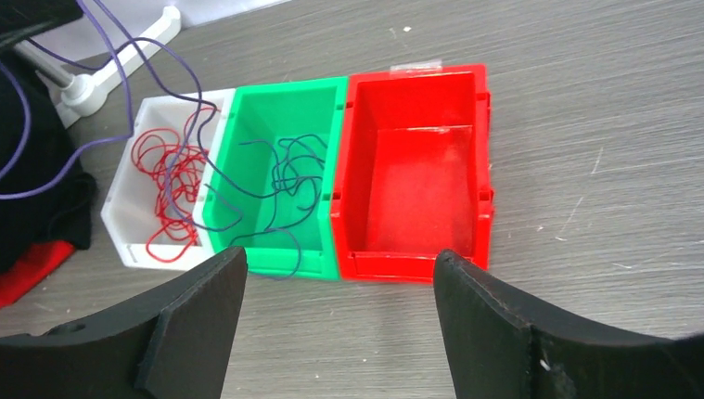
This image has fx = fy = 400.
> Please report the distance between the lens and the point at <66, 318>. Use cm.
44.9 centimetres
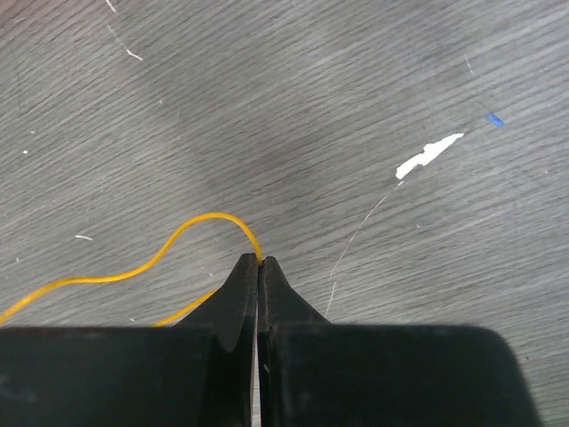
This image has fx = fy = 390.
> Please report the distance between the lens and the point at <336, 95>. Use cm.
15.7 centimetres
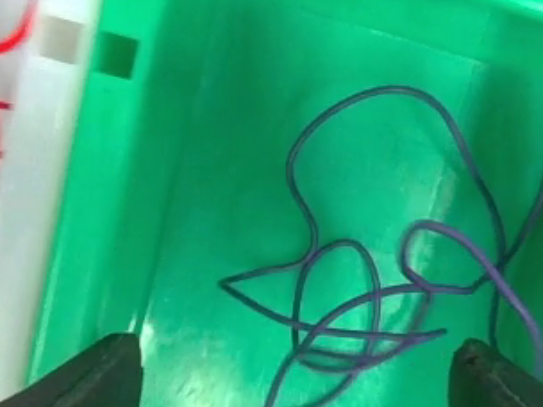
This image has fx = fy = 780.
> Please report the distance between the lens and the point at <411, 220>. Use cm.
21.3 centimetres
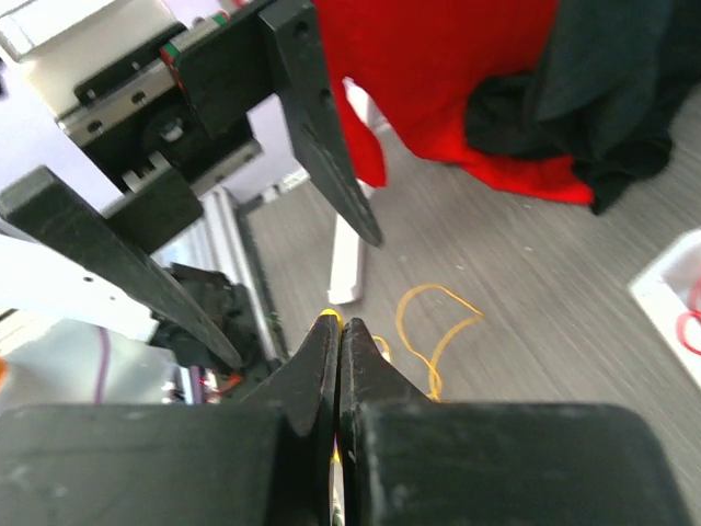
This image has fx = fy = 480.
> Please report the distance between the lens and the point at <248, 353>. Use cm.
55.2 centimetres
